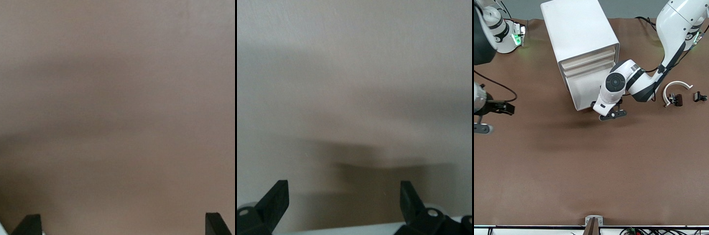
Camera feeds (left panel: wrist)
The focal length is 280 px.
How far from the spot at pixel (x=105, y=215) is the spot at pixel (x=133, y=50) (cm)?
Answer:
32.8
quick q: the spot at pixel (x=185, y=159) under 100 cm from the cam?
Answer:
Yep
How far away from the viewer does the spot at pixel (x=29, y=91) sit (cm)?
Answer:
49.6
